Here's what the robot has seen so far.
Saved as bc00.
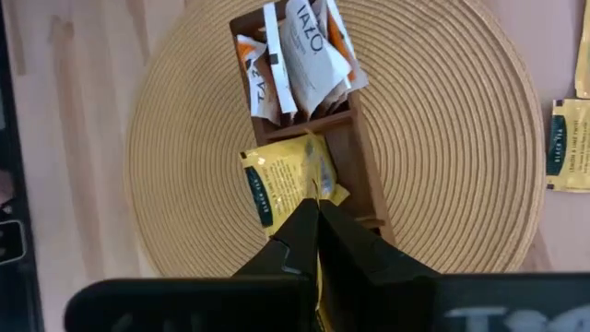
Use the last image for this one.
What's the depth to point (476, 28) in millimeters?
Approximately 224 millimetres.
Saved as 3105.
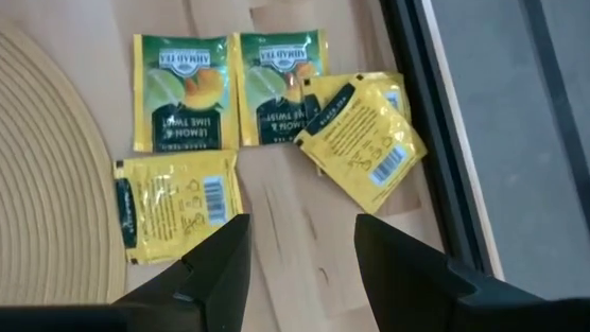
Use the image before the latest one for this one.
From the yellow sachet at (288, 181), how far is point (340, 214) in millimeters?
Around 125 millimetres, point to point.
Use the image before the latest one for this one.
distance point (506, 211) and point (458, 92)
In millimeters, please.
It's about 96 millimetres.
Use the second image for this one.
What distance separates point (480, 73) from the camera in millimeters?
Roughly 1080 millimetres.
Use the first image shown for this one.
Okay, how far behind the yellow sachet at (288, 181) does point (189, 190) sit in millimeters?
Just about 74 millimetres.
